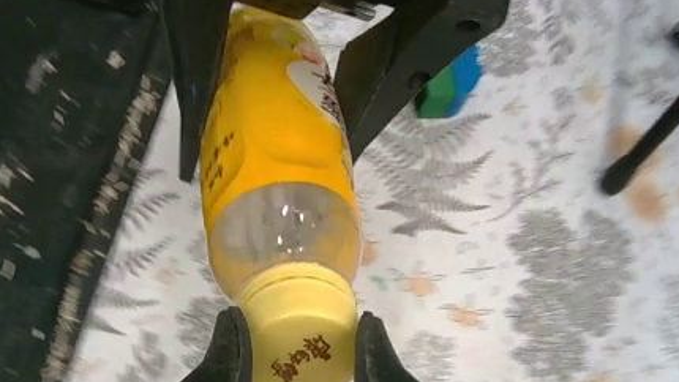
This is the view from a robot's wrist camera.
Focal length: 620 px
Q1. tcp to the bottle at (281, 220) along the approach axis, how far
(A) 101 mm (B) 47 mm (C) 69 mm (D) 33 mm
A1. (D) 33 mm

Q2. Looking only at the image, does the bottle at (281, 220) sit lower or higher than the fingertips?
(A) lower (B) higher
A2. (B) higher

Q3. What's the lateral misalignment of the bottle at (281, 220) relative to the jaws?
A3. left: 8 mm

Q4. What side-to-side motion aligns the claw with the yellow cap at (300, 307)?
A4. left: 2 mm

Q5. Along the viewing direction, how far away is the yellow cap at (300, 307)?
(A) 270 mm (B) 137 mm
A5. (B) 137 mm

